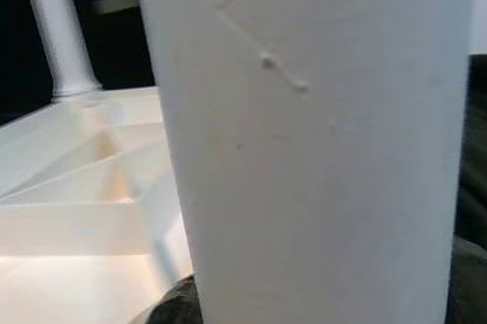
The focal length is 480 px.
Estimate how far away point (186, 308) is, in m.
0.070
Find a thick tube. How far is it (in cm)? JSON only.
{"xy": [310, 60], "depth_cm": 5.0}
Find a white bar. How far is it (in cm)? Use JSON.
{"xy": [74, 77], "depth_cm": 55.0}
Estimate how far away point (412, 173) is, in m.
0.054
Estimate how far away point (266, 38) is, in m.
0.050
